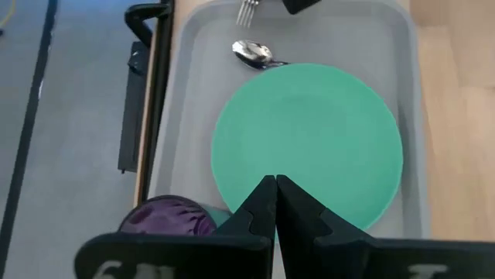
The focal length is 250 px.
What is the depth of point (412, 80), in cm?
33.4
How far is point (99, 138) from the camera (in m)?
1.391
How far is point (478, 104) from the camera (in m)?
0.333
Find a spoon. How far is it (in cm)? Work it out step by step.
Pixel: (251, 53)
Edge pixels: (232, 46), (281, 65)
Size in the image = √((281 - 232)² + (65 - 46)²) = 53 px
Actual size ≈ 8.2 cm
Distance = focal length · actual size / size in the image = 250 · 8.2 / 53 = 38.7 cm
